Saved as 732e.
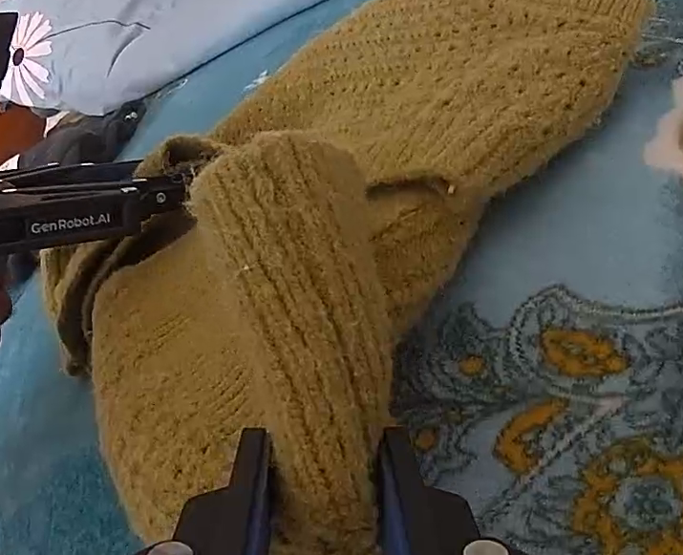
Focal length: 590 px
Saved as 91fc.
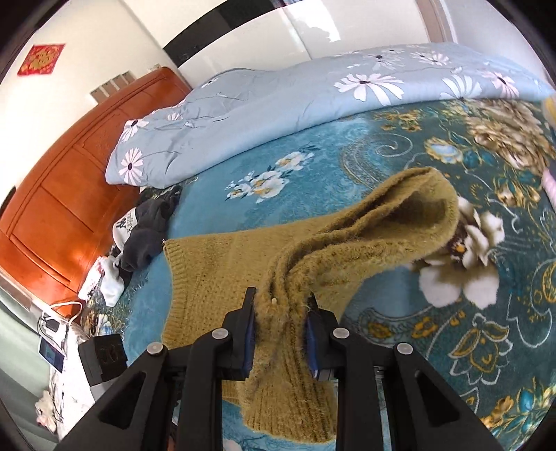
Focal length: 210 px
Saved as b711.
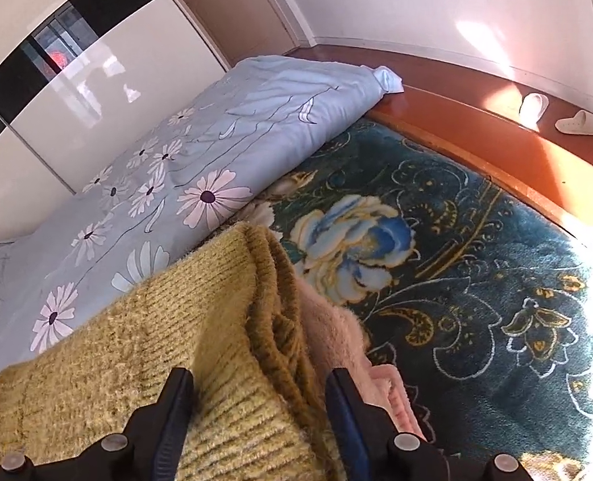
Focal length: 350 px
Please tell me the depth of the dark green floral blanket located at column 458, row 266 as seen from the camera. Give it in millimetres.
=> 358 millimeters
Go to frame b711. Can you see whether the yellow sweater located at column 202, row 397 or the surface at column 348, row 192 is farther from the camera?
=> the surface at column 348, row 192
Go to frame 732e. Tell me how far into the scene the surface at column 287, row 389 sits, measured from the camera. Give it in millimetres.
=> 117 millimeters
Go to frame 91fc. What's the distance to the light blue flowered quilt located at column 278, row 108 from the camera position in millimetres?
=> 572 millimeters
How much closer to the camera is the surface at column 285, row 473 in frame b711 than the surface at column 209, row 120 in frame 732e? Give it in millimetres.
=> 478 millimeters
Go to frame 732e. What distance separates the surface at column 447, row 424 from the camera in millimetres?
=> 170 millimeters
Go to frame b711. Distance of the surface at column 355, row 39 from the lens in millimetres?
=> 2488 millimeters
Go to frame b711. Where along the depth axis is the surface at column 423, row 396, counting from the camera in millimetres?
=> 279 millimeters
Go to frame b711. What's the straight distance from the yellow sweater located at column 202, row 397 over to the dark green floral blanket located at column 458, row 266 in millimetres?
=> 330 millimeters
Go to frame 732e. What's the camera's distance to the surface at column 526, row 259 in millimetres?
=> 197 millimeters
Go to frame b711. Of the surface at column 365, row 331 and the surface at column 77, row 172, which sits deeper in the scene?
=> the surface at column 77, row 172
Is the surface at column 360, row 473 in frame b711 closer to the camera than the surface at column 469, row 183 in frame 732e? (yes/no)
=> yes
